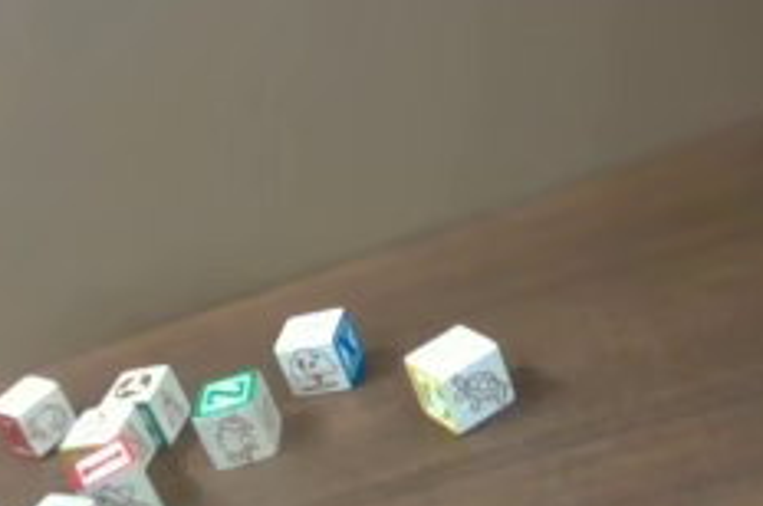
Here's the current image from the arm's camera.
Depth of the small whitish wooden letter cube seen at (455, 366) from the viewer?
A. 444 mm
B. 721 mm
A

Does the small whitish wooden letter cube seen at (455, 366) surpass 20 mm in width?
A. No
B. Yes
B

